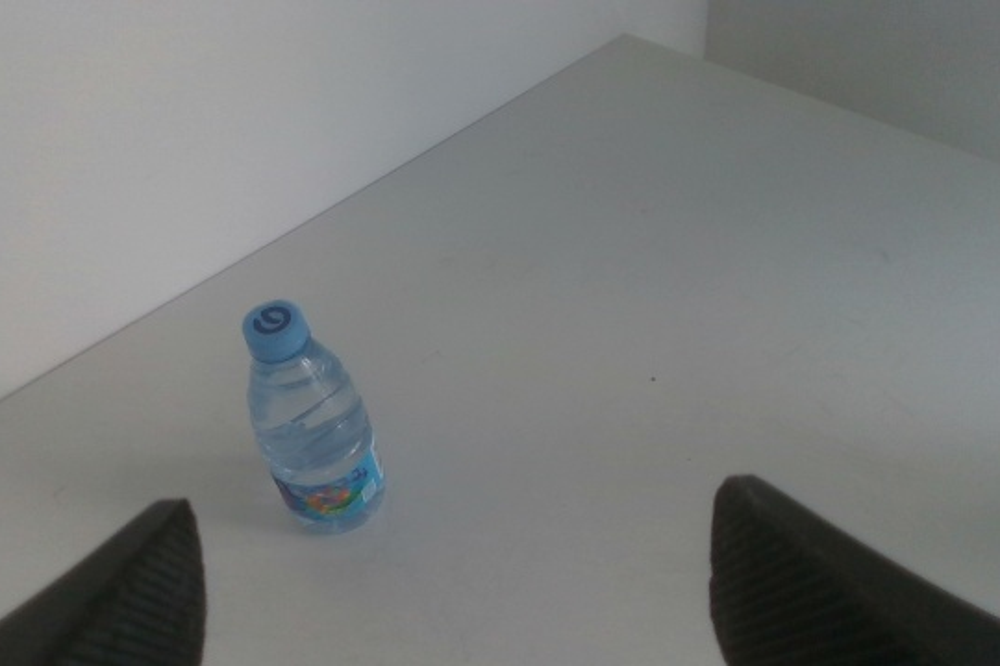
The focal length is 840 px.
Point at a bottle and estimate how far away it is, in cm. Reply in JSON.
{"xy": [310, 419], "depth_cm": 45.2}
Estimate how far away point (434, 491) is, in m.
0.535
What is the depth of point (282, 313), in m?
0.431
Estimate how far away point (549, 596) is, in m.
0.472
